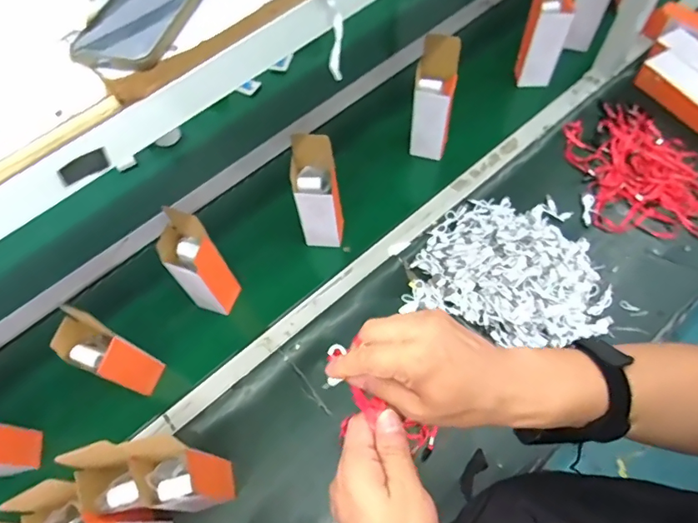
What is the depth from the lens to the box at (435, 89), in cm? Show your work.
Edge pixels: (443, 34), (422, 158)
True size parallel to the image plane ≈ 23.4 cm
Apparent size = sqrt((443 - 422)^2 + (158 - 34)^2) = 126 px
Focal length ≈ 480 px
Distance = focal length * true size / apparent size = 480 * 23.4 / 126 = 89.1 cm
